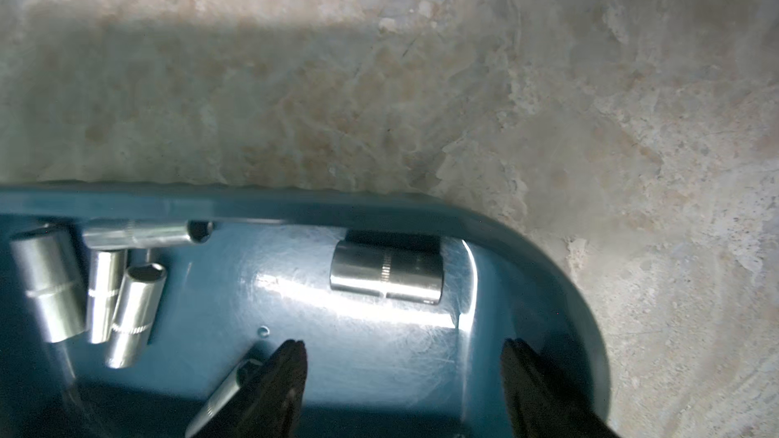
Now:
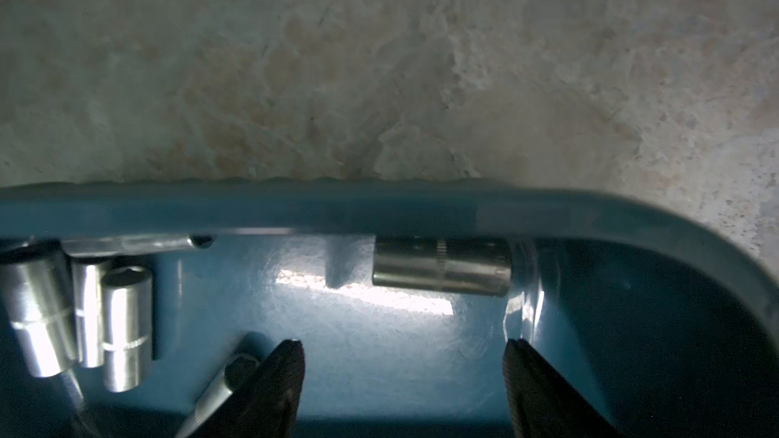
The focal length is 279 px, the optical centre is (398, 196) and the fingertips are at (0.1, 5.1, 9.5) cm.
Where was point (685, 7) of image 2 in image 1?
[701, 58]
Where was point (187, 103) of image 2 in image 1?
[285, 111]
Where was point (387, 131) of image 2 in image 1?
[450, 144]
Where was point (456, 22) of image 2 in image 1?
[515, 59]
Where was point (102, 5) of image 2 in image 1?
[228, 30]
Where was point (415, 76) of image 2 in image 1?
[477, 100]
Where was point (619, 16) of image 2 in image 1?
[647, 62]
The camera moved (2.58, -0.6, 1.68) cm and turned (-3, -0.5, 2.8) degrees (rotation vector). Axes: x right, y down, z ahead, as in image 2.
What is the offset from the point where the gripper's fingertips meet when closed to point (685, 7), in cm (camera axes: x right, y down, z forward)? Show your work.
Same point in image 1: (701, 58)
Lens distortion: small
Without the rotation = (701, 58) rotated by (3, 0.5, -2.8) degrees = (708, 22)
Disparity in x = 708 − 685 = 23 px
Pixels from centre = 708 − 398 = 310 px
Depth = (focal length × move right − pixels from centre × move ahead) / disparity = (279 × 2.58 − 310 × 1.68) / 23 = (719.82 − 520.8) / 23 = 199.02 / 23 = 8.7 cm
Right of the camera ≈ 9.1 cm
Down from the camera ≈ -5.5 cm
Offset = (right, down, depth) − fingertips = (9.1, -5.5, 8.7) − (0.1, 5.1, 9.5) = (9.0, -10.6, -0.8) cm
Is that point where the fingertips would close? no
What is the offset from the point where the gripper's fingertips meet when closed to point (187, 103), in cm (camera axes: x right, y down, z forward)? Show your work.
Same point in image 1: (285, 111)
Lens distortion: small
Without the rotation = (285, 111) rotated by (3, 0.5, -2.8) degrees = (282, 101)
Disparity in x = 282 − 187 = 95 px
Pixels from centre = 282 − 398 = -116 px
Depth = (focal length × move right − pixels from centre × move ahead) / disparity = (279 × 2.58 − (-116) × 1.68) / 95 = (719.82 − (-194.88)) / 95 = 914.7 / 95 = 9.6 cm
Right of the camera ≈ -7.3 cm
Down from the camera ≈ -3.0 cm
Offset = (right, down, depth) − fingertips = (-7.3, -3.0, 9.6) − (0.1, 5.1, 9.5) = (-7.4, -8.1, 0.1) cm
Is that point where the fingertips would close? no
